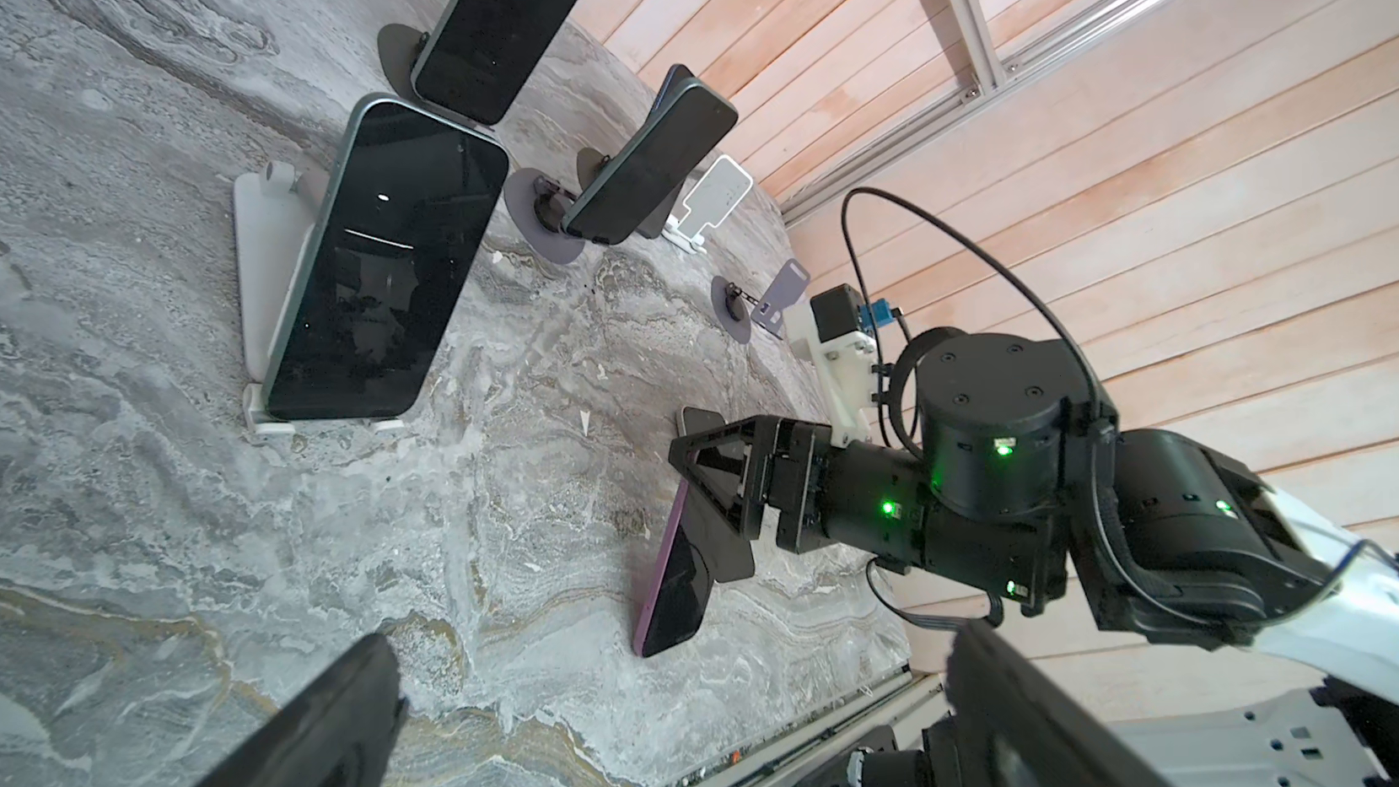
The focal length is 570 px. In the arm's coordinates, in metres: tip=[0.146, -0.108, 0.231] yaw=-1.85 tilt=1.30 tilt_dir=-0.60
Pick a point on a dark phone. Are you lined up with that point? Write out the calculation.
Dark phone: at (680, 133)
Where the gripper would land if lowered vertically: (210, 763)
Gap right in the image ≈ 0.099 m
Gap up in the image ≈ 0.344 m
Image right, in the arm's axes = (cos(yaw), sin(yaw)) = (cos(-1.85), sin(-1.85)) = (-0.276, -0.961)
Image up, in the arm's axes = (-sin(yaw), cos(yaw)) = (0.961, -0.276)
Move = gap right * image right + gap up * image up = 0.099 * (-0.276, -0.961) + 0.344 * (0.961, -0.276) = (0.303, -0.190) m
New position = tip + move = (0.146, -0.108) + (0.303, -0.190) = (0.449, -0.298) m
Distance to move = sqrt(0.303^2 + (-0.190)^2) = 0.358 m
Lined up (within 0.02 m)? 0.358 >= 0.02, so no
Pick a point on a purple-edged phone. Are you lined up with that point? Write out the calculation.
Purple-edged phone: at (702, 558)
Where the gripper would land if lowered vertically: (210, 763)
Gap right in the image ≈ 0.245 m
Gap up in the image ≈ 0.123 m
Image right, in the arm's axes = (cos(yaw), sin(yaw)) = (cos(-1.85), sin(-1.85)) = (-0.276, -0.961)
Image up, in the arm's axes = (-sin(yaw), cos(yaw)) = (0.961, -0.276)
Move = gap right * image right + gap up * image up = 0.245 * (-0.276, -0.961) + 0.123 * (0.961, -0.276) = (0.051, -0.269) m
New position = tip + move = (0.146, -0.108) + (0.051, -0.269) = (0.197, -0.377) m
Distance to move = sqrt(0.051^2 + (-0.269)^2) = 0.274 m
Lined up (within 0.02 m)? 0.274 >= 0.02, so no
